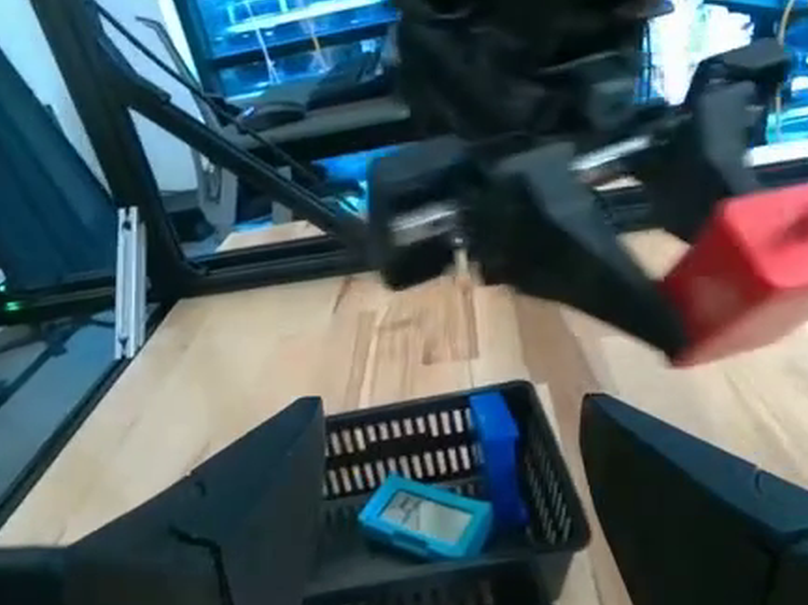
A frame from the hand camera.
Check whether the end effector's approach axis comes within 36 mm of the red block at pixel (792,247). Format: JSON
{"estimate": false}
Tell me how much farther the gripper must advance to line up with the red block at pixel (792,247). I need it in millimeters. Format: JSON
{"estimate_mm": 52}
